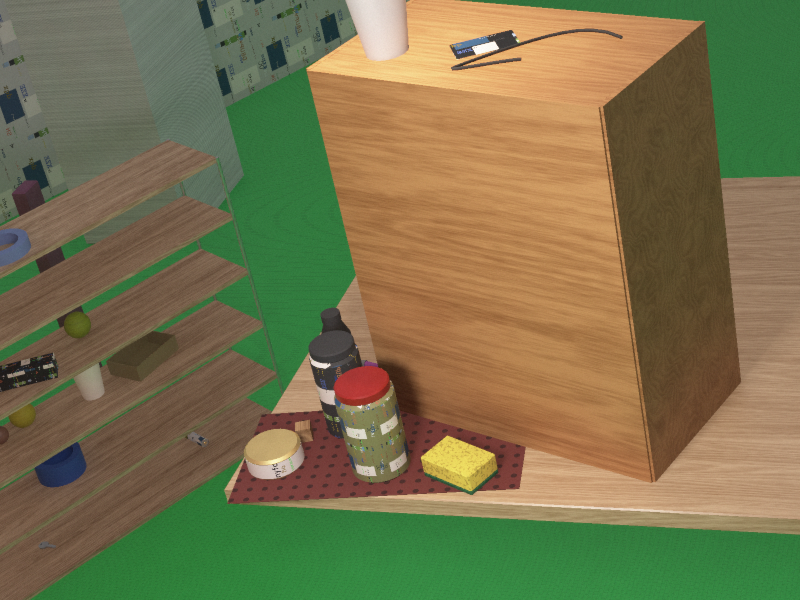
1. Along the viewing direction, how far away is the can at pixel [274, 454] in m? Roughly is fine.
2.3 meters.
2. What's the camera's distance to the jar at pixel [371, 424] in m? Roughly is fine.
2.2 meters.
3. From the camera's point of view, is the card at pixel [484, 44] more than 4.7 meters away? Return a boolean.
False
4. Camera-to-spot at [164, 61] range in m? Roughly is fine.
4.4 meters.
5. Less than 1.9 meters from the camera: is that where the spot at [662, 536] is? Return a boolean.
False
6. distance from camera to the spot at [282, 107] in m? Roughly is fine.
5.3 meters.
7. How far does the camera sit from the spot at [505, 533] in m? Roughly is fine.
3.2 meters.
